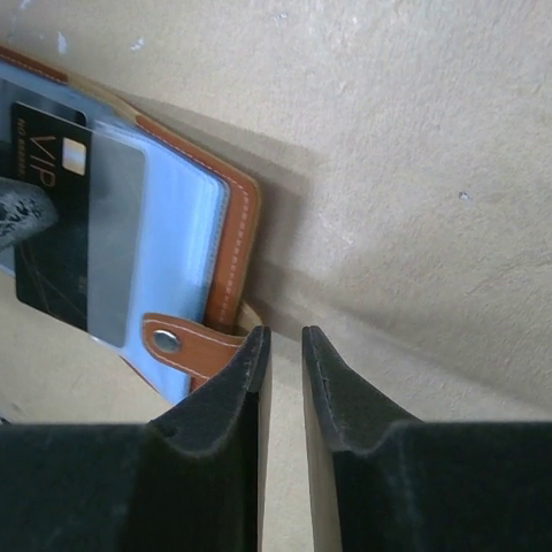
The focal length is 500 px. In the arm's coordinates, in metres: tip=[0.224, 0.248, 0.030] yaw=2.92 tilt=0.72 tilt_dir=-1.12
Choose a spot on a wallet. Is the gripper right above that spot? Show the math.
Wallet: pixel (175, 204)
Where the gripper would land: (317, 310)
Error right in the image ≈ -0.041 m
Error up in the image ≈ 0.035 m
Image right, in the arm's axes = (cos(yaw), sin(yaw)) = (cos(2.92), sin(2.92)) = (-0.976, 0.220)
Image up, in the arm's axes = (-sin(yaw), cos(yaw)) = (-0.220, -0.976)
Move = error right × image right + error up × image up = -0.041 × (-0.976, 0.220) + 0.035 × (-0.220, -0.976) = (0.032, -0.043) m
Target = tip + move = (0.224, 0.248) + (0.032, -0.043) = (0.256, 0.205) m
Length of the move = √(0.032² + (-0.043)²) = 0.054 m
Lined up (within 0.02 m)? 0.054 ≥ 0.02, so no
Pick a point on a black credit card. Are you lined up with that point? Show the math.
Black credit card: pixel (50, 140)
Where the gripper would land: (317, 310)
Error right in the image ≈ -0.091 m
Error up in the image ≈ 0.053 m
Image right, in the arm's axes = (cos(yaw), sin(yaw)) = (cos(2.92), sin(2.92)) = (-0.976, 0.220)
Image up, in the arm's axes = (-sin(yaw), cos(yaw)) = (-0.220, -0.976)
Move = error right × image right + error up × image up = -0.091 × (-0.976, 0.220) + 0.053 × (-0.220, -0.976) = (0.077, -0.072) m
Target = tip + move = (0.224, 0.248) + (0.077, -0.072) = (0.301, 0.176) m
Length of the move = √(0.077² + (-0.072)²) = 0.105 m
Lined up (within 0.02 m)? 0.105 ≥ 0.02, so no
